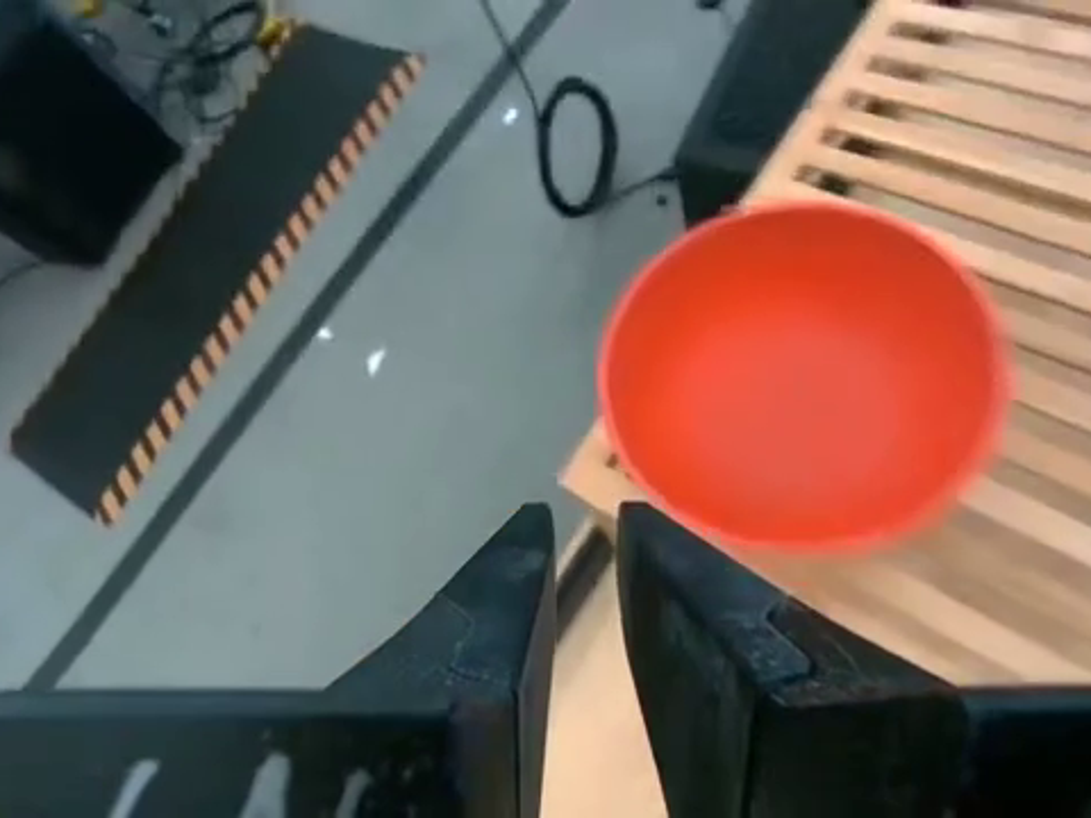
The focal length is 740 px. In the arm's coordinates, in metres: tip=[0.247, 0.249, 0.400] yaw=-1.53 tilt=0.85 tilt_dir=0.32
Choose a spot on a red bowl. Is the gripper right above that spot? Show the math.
Red bowl: at (805, 371)
Spot straight below the gripper: (714, 694)
Error right in the image ~ 0.057 m
Error up in the image ~ 0.134 m
Image right, in the arm's axes = (cos(yaw), sin(yaw)) = (cos(-1.53), sin(-1.53)) = (0.041, -0.999)
Image up, in the arm's axes = (-sin(yaw), cos(yaw)) = (0.999, 0.041)
Move = error right * image right + error up * image up = 0.057 * (0.041, -0.999) + 0.134 * (0.999, 0.041) = (0.136, -0.051) m
Target = tip + move = (0.247, 0.249) + (0.136, -0.051) = (0.383, 0.198) m
Length of the move = sqrt(0.136**2 + (-0.051)**2) = 0.145 m
Lined up (within 0.02 m)? 0.145 >= 0.02, so no
